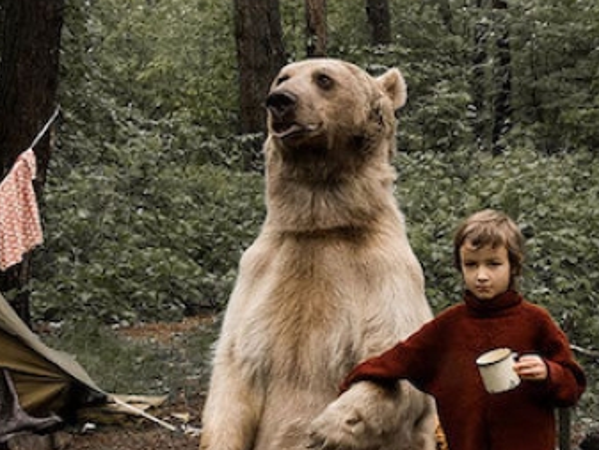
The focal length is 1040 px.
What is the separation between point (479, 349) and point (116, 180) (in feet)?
34.8

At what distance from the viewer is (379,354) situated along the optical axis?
367cm

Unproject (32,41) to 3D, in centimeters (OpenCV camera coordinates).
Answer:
(-220, -150, 896)

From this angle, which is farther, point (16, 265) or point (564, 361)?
point (16, 265)

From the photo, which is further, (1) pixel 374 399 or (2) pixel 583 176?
(2) pixel 583 176

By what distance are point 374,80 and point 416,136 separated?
11.8 meters

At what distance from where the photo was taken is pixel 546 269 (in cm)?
878

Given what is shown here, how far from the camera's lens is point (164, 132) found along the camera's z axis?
1706 cm

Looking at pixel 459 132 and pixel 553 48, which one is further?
pixel 553 48

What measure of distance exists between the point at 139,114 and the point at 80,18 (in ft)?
6.81

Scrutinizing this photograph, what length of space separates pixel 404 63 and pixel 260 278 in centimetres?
1607

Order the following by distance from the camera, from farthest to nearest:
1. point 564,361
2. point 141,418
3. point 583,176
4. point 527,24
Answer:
point 527,24 → point 583,176 → point 141,418 → point 564,361

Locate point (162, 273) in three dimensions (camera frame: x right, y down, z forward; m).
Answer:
(-1.58, 0.57, 12.19)

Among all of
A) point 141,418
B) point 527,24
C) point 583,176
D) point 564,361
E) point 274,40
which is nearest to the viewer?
point 564,361

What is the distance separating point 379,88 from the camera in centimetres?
429

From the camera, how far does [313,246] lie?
4.07 metres

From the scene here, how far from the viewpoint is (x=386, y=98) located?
429 centimetres

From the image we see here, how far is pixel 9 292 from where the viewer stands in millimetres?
8984

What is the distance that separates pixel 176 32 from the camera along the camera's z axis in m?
23.0

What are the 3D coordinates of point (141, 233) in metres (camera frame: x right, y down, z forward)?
(-1.95, 0.12, 13.12)

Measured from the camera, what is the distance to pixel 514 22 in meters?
18.9

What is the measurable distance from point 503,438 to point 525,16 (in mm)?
16577

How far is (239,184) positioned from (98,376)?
227 inches
